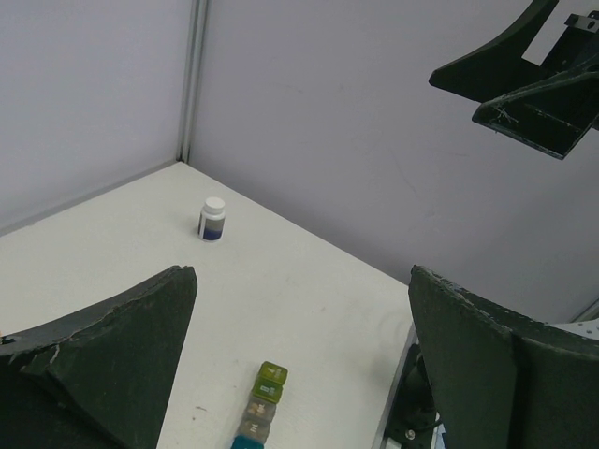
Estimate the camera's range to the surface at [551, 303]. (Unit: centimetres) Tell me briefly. Estimated at 77.0 cm.
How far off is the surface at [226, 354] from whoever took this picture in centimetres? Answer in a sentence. The surface at [226, 354] sits about 58.0 cm away.
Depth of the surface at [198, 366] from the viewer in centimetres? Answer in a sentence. It's 55.1 cm away.
